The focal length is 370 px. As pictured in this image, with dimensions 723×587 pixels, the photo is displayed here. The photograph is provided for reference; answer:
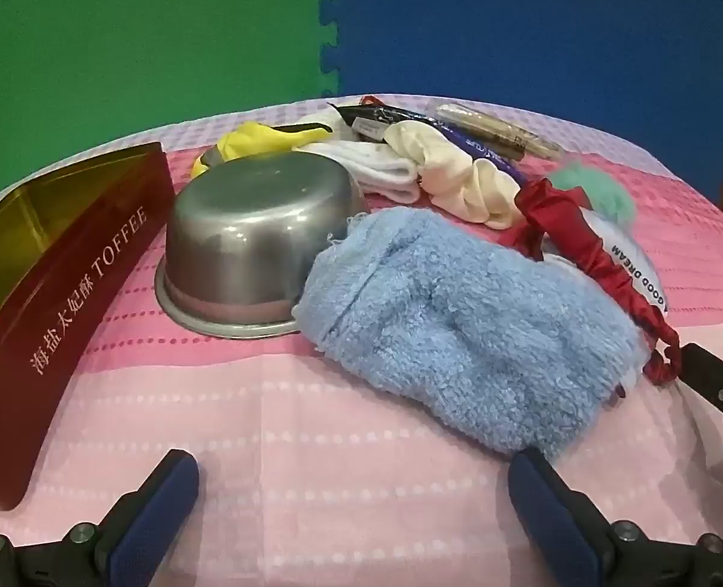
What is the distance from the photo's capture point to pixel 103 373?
133 millimetres

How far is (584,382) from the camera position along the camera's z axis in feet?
0.31

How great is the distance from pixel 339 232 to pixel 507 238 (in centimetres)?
10.2

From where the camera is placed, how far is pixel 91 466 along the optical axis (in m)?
0.10

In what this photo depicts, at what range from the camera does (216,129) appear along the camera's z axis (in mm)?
383

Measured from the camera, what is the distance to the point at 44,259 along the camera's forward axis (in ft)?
0.36

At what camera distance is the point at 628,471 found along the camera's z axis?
94 mm

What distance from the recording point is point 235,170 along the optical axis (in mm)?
171

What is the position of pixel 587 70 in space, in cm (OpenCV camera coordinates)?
(35.9, -37.6, 43.1)

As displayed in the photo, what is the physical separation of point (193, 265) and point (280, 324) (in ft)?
0.15

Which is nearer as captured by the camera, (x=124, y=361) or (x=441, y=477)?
(x=441, y=477)

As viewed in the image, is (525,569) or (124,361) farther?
(124,361)

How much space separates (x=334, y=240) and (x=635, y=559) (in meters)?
0.14

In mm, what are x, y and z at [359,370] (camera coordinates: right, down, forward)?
(-1, 26, 123)

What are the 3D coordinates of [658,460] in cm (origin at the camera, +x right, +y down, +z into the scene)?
(11.4, 5.7, 9.5)

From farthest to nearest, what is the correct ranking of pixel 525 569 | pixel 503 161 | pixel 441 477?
pixel 503 161, pixel 441 477, pixel 525 569

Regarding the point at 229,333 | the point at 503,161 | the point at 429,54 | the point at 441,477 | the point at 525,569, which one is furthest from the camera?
the point at 429,54

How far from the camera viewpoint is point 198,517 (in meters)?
0.09

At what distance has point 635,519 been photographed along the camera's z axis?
0.262ft

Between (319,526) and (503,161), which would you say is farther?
(503,161)

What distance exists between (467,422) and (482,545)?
0.04 metres

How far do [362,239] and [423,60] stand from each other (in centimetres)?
44.2

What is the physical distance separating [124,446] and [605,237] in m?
0.23
